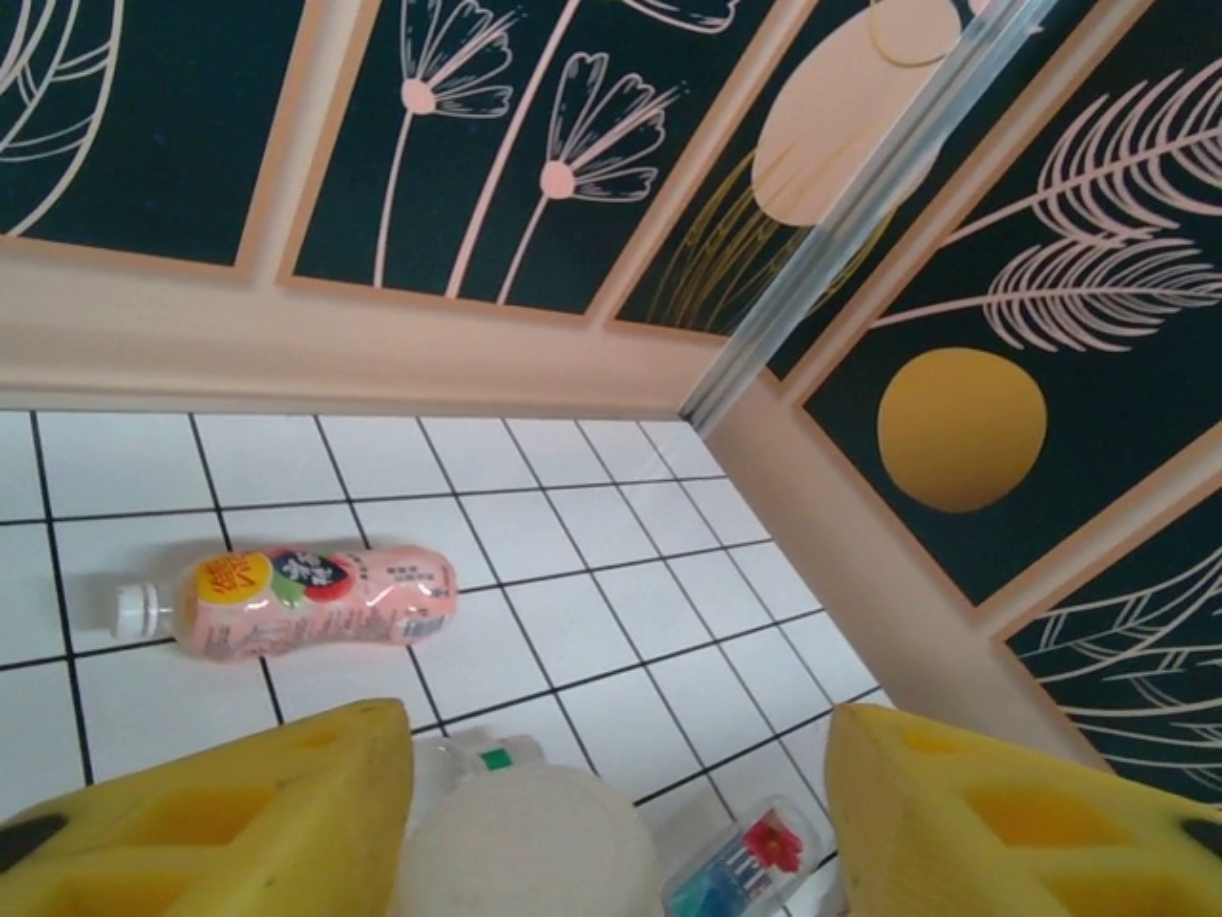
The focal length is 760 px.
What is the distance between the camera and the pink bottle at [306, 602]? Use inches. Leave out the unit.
18.1

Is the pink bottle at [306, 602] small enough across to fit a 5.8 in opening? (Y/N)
Y

